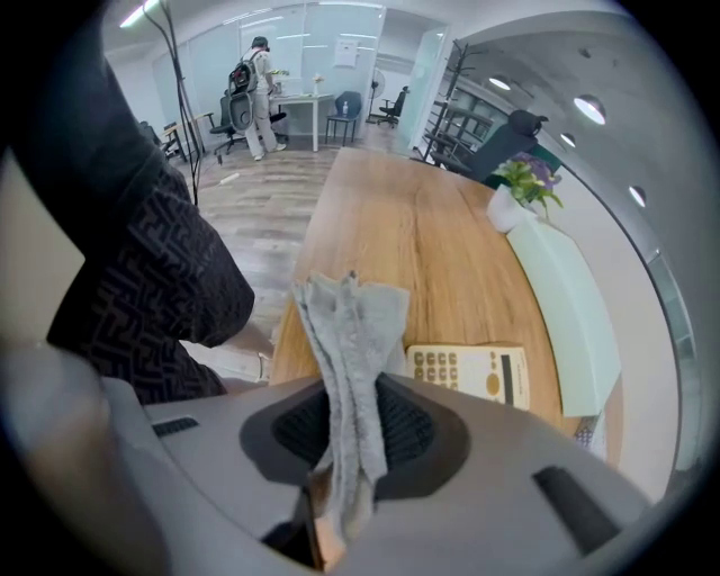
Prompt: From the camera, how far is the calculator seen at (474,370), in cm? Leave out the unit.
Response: 13.3

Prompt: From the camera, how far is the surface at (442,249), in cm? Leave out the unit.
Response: 20.5

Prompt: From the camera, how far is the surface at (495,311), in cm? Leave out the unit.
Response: 17.3

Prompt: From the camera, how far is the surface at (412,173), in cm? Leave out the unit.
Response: 29.6

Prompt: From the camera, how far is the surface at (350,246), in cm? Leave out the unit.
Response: 18.2

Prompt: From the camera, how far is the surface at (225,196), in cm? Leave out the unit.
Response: 123.2

